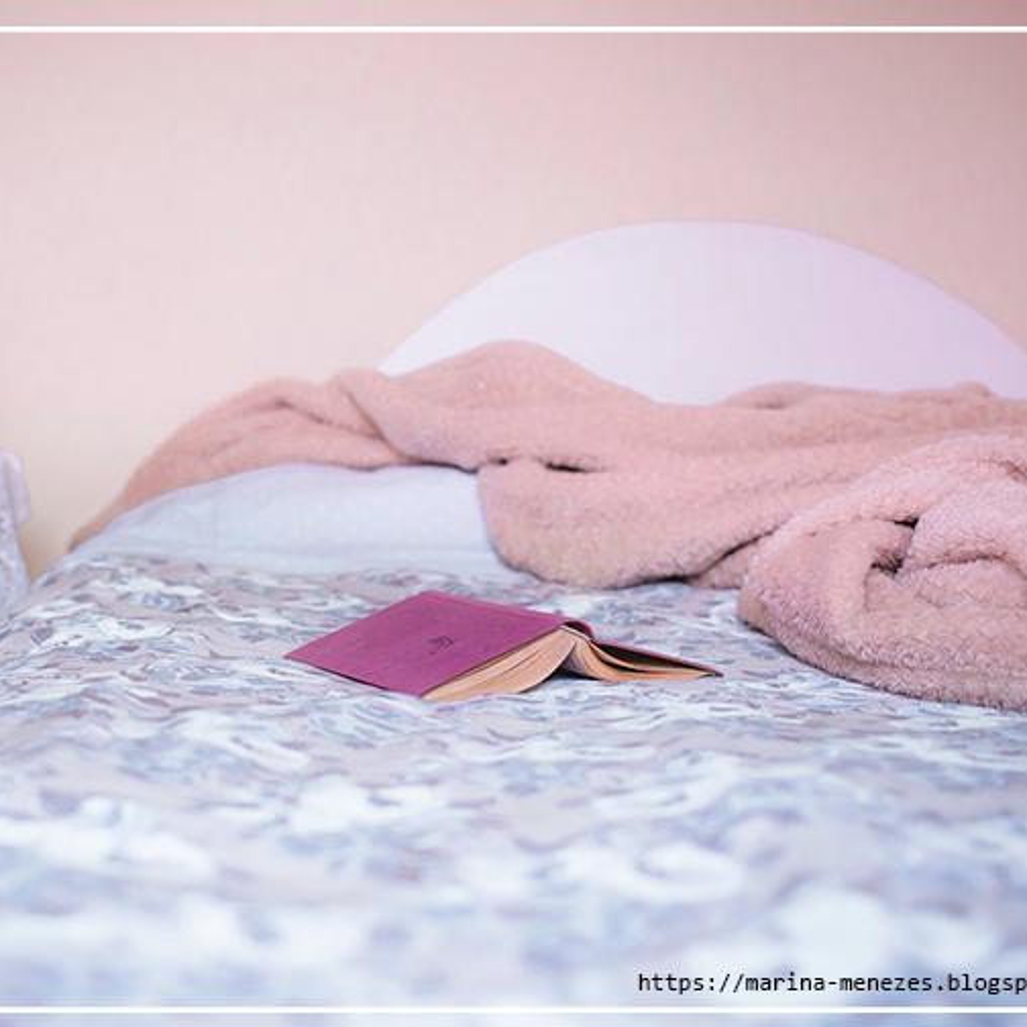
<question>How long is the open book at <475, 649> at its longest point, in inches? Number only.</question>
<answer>11.3</answer>
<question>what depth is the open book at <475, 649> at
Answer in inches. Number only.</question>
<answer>39.4</answer>
